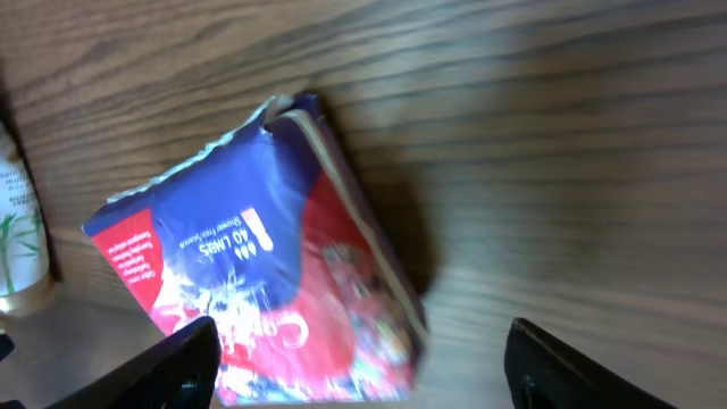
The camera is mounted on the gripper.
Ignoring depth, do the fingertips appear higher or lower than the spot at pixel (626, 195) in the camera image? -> lower
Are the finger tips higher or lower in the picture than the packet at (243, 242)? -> lower
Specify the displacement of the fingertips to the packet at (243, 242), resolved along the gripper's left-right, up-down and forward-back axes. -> left by 0.044 metres, up by 0.000 metres and forward by 0.047 metres
